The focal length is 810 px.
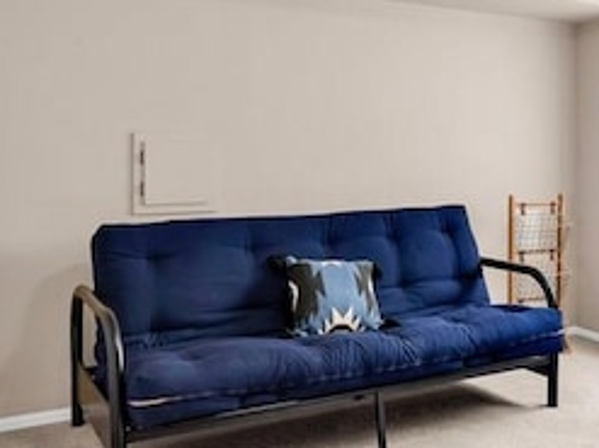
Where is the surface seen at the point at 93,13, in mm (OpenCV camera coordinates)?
(-939, -998, 4001)

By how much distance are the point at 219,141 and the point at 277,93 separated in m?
0.41

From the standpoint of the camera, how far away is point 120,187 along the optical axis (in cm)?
413

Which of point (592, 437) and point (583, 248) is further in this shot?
point (583, 248)

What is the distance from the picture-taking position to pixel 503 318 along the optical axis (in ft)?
12.0

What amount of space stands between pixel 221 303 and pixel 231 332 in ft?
0.45

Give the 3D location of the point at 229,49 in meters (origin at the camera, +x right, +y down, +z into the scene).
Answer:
(-0.34, -0.90, 4.25)

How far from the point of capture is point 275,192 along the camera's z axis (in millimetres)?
4414

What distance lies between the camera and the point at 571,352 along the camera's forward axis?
4.76 m

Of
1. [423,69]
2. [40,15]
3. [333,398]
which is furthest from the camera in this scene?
[423,69]

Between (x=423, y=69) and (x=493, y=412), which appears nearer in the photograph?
(x=493, y=412)

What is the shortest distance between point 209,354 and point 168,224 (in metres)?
0.81

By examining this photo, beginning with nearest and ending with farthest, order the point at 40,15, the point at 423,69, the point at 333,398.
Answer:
the point at 333,398 → the point at 40,15 → the point at 423,69

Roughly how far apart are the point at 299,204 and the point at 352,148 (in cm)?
44

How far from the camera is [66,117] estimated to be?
3997 mm

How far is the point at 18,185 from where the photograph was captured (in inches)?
156

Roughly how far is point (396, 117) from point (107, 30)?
1.59 metres

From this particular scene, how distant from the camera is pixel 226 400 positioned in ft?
10.3

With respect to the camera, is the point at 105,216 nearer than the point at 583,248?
Yes

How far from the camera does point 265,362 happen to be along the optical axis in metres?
3.20

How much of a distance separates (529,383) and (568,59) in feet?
7.21

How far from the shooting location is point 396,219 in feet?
14.0

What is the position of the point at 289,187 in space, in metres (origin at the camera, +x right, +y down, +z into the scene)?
(-0.03, -0.20, 4.44)
